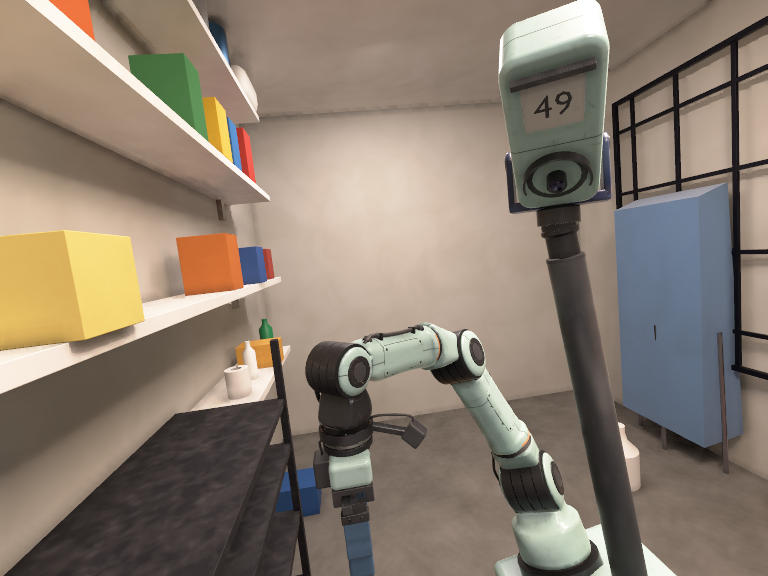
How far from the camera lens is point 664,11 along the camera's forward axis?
2.047 meters

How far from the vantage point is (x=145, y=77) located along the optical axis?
1143 millimetres

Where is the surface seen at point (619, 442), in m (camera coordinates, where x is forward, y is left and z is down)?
(0.534, -0.353, 0.232)

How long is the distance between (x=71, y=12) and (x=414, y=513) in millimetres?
2389

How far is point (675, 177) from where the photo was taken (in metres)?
2.251

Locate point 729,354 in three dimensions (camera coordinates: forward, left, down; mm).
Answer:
(2035, -1975, 380)

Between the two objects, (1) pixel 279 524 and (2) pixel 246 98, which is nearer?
(1) pixel 279 524

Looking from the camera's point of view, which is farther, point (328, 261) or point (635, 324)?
point (328, 261)

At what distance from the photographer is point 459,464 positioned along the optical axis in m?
2.459

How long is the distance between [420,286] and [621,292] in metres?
1.507

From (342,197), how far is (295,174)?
16.75 inches

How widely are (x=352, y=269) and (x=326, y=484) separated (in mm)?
2672

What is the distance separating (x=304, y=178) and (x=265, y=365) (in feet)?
5.520

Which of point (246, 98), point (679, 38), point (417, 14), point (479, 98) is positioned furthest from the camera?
point (479, 98)

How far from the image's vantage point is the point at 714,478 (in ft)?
6.772

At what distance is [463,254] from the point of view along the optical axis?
318.7 cm

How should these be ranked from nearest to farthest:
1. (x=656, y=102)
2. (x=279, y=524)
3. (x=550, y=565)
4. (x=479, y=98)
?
(x=550, y=565), (x=279, y=524), (x=656, y=102), (x=479, y=98)

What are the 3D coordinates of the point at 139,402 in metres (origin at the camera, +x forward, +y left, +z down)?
(1.117, 0.767, 0.359)

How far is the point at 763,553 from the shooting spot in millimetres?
1578

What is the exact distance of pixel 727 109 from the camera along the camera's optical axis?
1.981 metres

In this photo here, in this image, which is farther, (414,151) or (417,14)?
(414,151)

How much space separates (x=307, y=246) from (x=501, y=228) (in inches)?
68.04

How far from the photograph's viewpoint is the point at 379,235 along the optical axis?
121.30 inches
